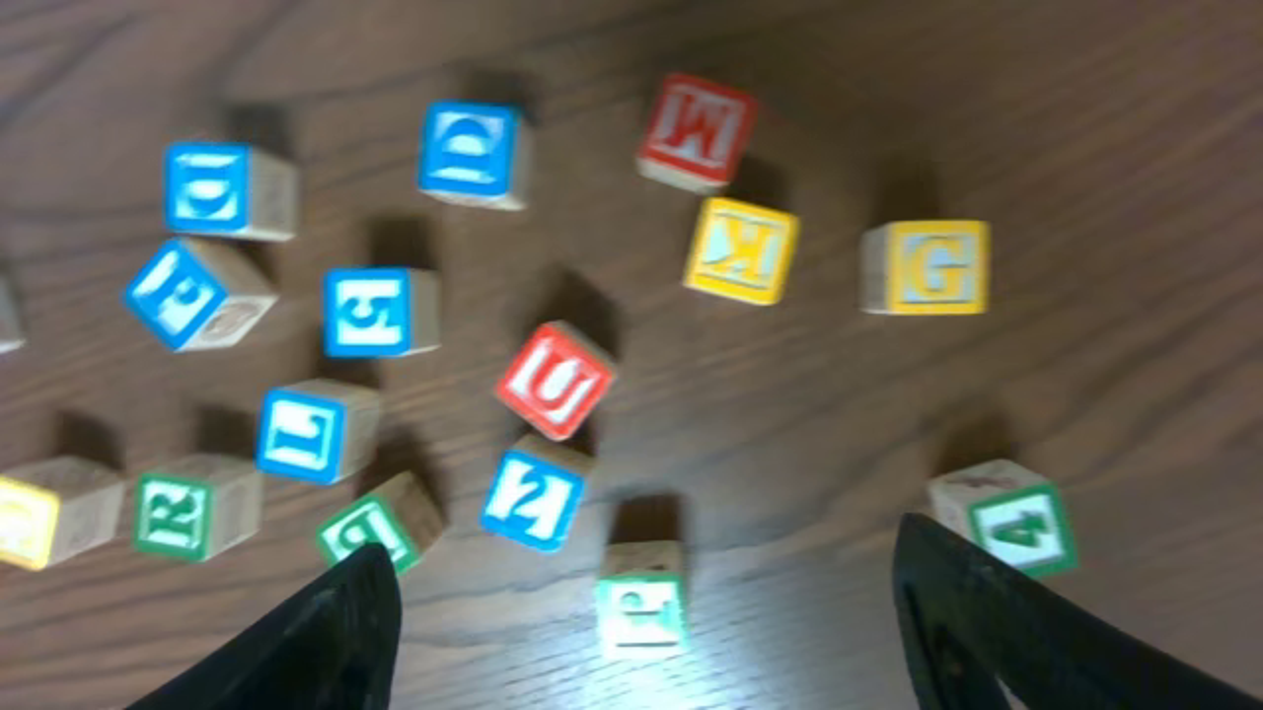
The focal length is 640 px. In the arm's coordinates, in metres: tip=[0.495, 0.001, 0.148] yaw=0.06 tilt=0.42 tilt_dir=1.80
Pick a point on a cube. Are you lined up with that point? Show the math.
Cube: at (997, 501)
Going straight down, the gripper lands at: (657, 435)
Gap right in the image ≈ 0.114 m
Gap up in the image ≈ -0.017 m
Image right, in the arm's axes = (cos(yaw), sin(yaw)) = (cos(0.06), sin(0.06)) = (0.998, 0.060)
Image up, in the arm's axes = (-sin(yaw), cos(yaw)) = (-0.060, 0.998)
Move = gap right · image right + gap up · image up = 0.114 · (0.998, 0.060) + (-0.017) · (-0.060, 0.998) = (0.115, -0.010) m
Target = tip + move = (0.495, 0.001) + (0.115, -0.010) = (0.610, -0.009) m
Length of the move = √(0.115² + (-0.010)²) = 0.115 m
Lined up (within 0.02 m)? 0.115 ≥ 0.02, so no
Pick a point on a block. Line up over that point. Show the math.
Block: at (928, 257)
Going straight down, the gripper lands at: (657, 435)
Gap right in the image ≈ 0.089 m
Gap up in the image ≈ 0.064 m
Image right, in the arm's axes = (cos(yaw), sin(yaw)) = (cos(0.06), sin(0.06)) = (0.998, 0.060)
Image up, in the arm's axes = (-sin(yaw), cos(yaw)) = (-0.060, 0.998)
Move = gap right · image right + gap up · image up = 0.089 · (0.998, 0.060) + 0.064 · (-0.060, 0.998) = (0.085, 0.069) m
Target = tip + move = (0.495, 0.001) + (0.085, 0.069) = (0.580, 0.070) m
Length of the move = √(0.085² + 0.069²) = 0.109 m
Lined up before the move (within 0.02 m)? 0.109 ≥ 0.02, so no
